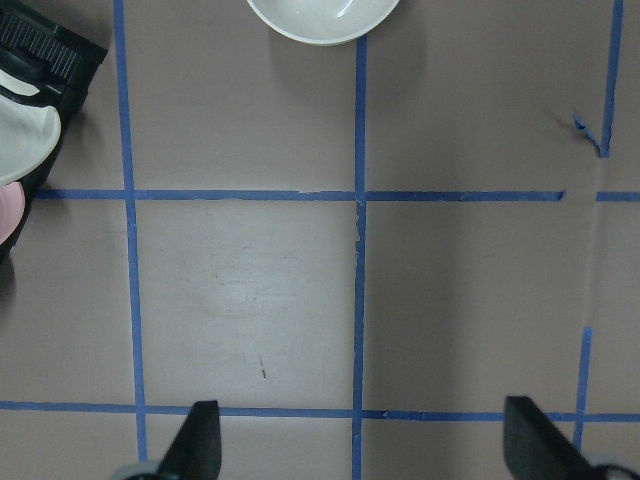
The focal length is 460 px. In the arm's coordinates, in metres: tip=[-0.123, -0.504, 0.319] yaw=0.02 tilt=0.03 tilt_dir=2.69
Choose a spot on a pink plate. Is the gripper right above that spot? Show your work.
Pink plate: pixel (12, 195)
Spot straight below the gripper: (344, 264)
Offset right in the picture ~ -0.322 m
Offset up in the picture ~ 0.078 m
Picture right, in the arm's axes = (cos(yaw), sin(yaw)) = (cos(0.02), sin(0.02)) = (1.000, 0.020)
Picture up, in the arm's axes = (-sin(yaw), cos(yaw)) = (-0.020, 1.000)
Move = offset right * picture right + offset up * picture up = -0.322 * (1.000, 0.020) + 0.078 * (-0.020, 1.000) = (-0.324, 0.072) m
Target = tip + move = (-0.123, -0.504) + (-0.324, 0.072) = (-0.447, -0.432) m
Length of the move = sqrt((-0.324)**2 + 0.072**2) = 0.332 m
Lined up (within 0.02 m)? 0.332 >= 0.02, so no
